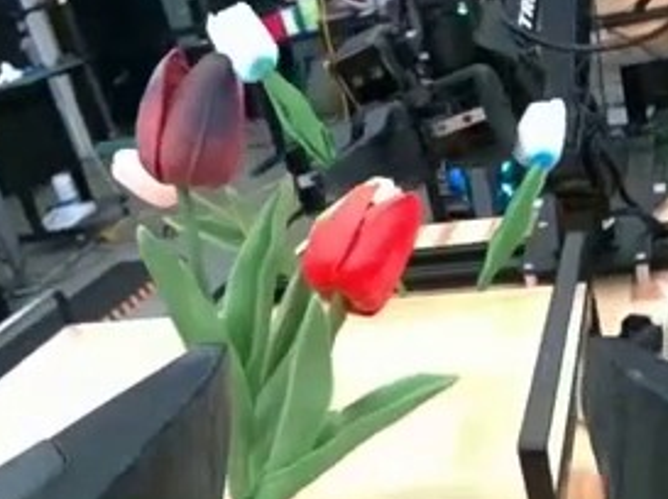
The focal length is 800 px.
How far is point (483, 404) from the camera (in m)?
0.381
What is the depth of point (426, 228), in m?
1.045
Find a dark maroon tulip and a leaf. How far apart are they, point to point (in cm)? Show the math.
Dark maroon tulip: at (192, 128), depth ≈ 25.8 cm
Leaf: at (380, 409), depth ≈ 27.5 cm
Offset in the image plane ≈ 11.4 cm
Depth offset = 27.5 - 25.8 = 1.7 cm
Straight-line distance = √(offset in the image plane² + depth offset²) = √(11.4² + 1.7²) = 11.5 cm
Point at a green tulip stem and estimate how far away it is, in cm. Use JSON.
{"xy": [184, 196], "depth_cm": 26.3}
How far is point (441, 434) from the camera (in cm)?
36.7
